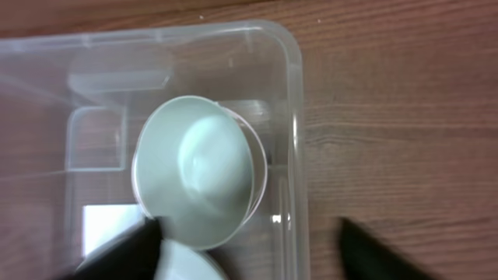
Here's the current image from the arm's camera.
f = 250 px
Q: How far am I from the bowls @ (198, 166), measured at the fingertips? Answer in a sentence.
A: The Euclidean distance from the gripper fingertips to the bowls @ (198, 166) is 167 mm.
